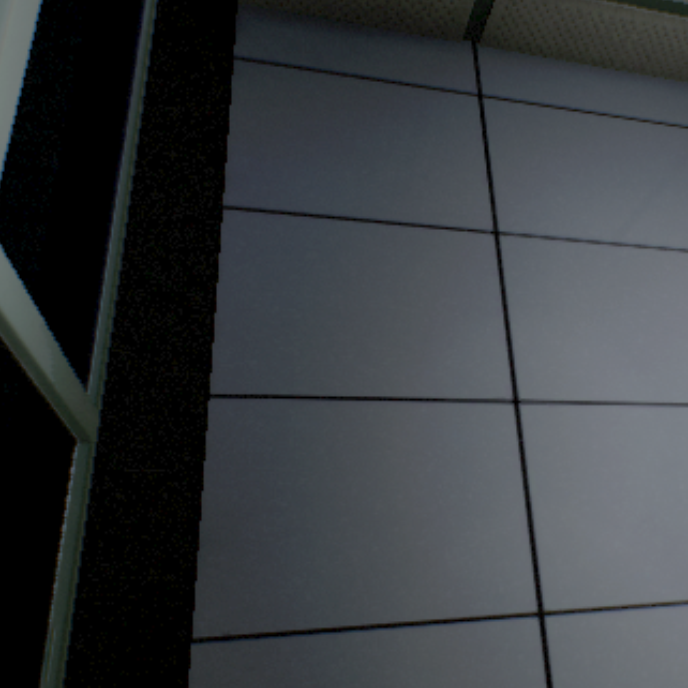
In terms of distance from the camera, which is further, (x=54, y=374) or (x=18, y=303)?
(x=54, y=374)

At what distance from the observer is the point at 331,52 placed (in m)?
2.02

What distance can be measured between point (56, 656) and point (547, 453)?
1.04m

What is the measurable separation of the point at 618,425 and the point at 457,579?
0.57 m

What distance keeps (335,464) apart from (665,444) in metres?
0.83

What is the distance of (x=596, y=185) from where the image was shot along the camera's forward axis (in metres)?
1.94

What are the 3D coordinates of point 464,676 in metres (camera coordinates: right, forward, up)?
(0.25, 1.36, -0.67)

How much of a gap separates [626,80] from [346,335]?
136 cm

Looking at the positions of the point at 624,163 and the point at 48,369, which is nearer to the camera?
the point at 48,369

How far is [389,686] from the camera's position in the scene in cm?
134

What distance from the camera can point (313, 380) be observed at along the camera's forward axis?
1591mm

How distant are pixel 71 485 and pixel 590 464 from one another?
110 centimetres

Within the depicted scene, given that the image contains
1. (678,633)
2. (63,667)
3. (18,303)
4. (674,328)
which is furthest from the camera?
(674,328)

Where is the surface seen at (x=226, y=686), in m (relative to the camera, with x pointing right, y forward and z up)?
(-0.20, 1.32, -0.63)

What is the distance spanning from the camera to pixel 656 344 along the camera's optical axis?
68.4 inches

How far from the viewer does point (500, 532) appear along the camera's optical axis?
1.49 m

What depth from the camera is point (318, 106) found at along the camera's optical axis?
1.93 meters

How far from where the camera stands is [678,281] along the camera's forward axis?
1.83 metres

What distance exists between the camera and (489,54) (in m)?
2.11

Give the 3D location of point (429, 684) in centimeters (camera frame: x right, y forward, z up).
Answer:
(18, 135, -68)

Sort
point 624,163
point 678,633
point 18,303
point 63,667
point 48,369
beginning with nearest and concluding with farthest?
1. point 18,303
2. point 48,369
3. point 63,667
4. point 678,633
5. point 624,163

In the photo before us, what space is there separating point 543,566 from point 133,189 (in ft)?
4.19

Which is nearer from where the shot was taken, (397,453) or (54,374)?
(54,374)
